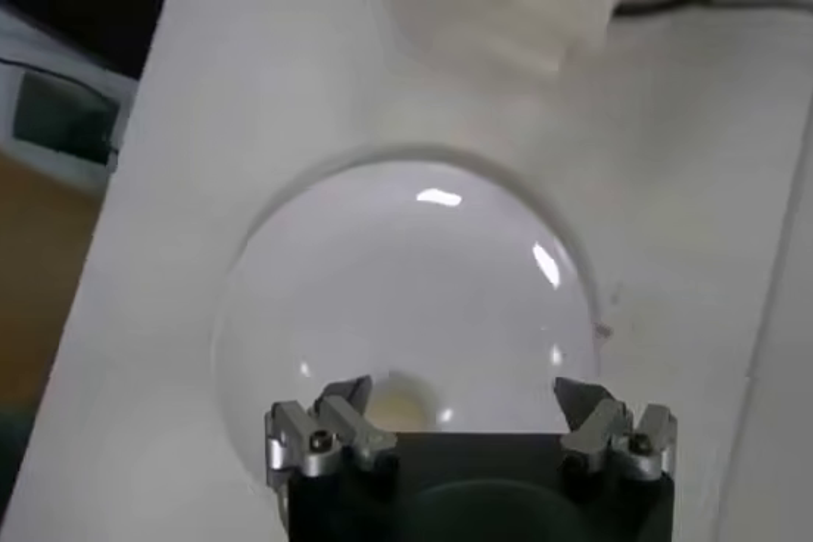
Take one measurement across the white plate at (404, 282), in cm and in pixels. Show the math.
Real size ≈ 31.3 cm
Opposite edges: (214, 338), (580, 278)
Size in the image = √((580 − 214)² + (338 − 278)²) = 371 px
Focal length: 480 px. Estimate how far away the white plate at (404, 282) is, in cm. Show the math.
Distance from the camera = focal length × real size / size in the image = 480 × 31.3 / 371 = 40.5 cm
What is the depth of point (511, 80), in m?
0.433
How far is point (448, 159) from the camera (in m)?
0.425
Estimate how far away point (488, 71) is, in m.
0.431
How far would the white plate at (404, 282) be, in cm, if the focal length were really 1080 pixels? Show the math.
Distance from the camera = focal length × real size / size in the image = 1080 × 31.3 / 371 = 91.1 cm
